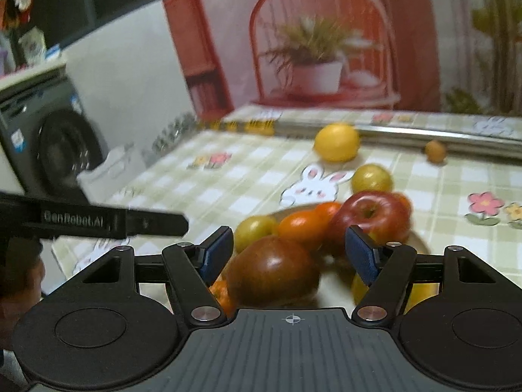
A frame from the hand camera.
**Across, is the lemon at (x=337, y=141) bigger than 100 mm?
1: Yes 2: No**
2: No

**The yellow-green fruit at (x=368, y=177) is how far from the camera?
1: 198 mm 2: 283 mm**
2: 283 mm

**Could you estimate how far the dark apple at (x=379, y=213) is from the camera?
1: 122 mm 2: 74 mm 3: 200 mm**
3: 200 mm

